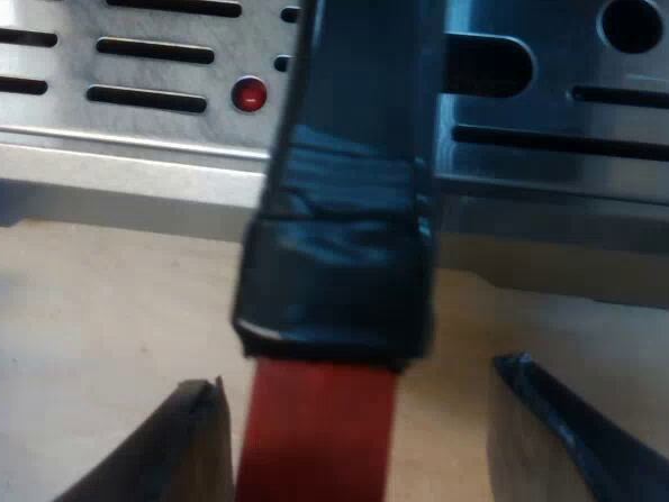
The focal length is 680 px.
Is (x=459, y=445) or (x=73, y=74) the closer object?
(x=73, y=74)

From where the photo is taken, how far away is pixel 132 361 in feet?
0.822

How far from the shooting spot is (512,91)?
20.7 centimetres

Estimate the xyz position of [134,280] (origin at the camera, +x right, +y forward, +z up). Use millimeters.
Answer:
(-74, 256, -11)

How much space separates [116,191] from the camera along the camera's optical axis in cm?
21.0

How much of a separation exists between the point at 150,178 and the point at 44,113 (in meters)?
0.037

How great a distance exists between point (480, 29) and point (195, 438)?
15.8 centimetres

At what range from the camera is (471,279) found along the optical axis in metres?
0.251

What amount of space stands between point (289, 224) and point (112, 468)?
0.125 feet

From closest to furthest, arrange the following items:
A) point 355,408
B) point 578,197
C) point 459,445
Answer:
point 355,408 → point 578,197 → point 459,445

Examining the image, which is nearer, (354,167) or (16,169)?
(354,167)

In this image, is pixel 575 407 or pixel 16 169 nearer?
pixel 575 407

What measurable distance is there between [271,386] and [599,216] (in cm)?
13.7

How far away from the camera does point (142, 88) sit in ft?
0.689

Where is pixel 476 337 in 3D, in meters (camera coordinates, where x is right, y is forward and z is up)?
(0.051, 0.247, -0.031)

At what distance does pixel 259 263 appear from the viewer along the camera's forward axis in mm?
91

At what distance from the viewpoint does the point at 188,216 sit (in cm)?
21.9

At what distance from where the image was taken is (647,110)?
0.201m

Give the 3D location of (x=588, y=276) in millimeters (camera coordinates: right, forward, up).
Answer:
(81, 218, -8)

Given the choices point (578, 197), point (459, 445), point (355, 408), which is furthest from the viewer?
point (459, 445)

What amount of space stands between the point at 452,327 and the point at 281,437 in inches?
6.53

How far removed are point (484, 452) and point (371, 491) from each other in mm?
163

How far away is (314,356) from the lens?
3.50 inches
